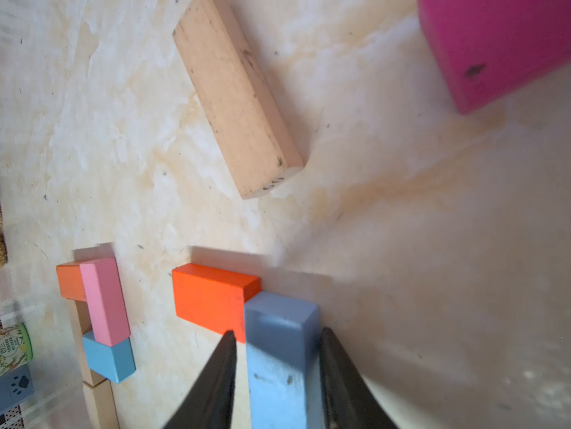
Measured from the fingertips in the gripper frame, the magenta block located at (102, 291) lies 13 cm left, 4 cm down and 7 cm forward.
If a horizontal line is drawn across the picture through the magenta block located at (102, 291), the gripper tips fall below it.
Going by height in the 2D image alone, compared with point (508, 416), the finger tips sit higher.
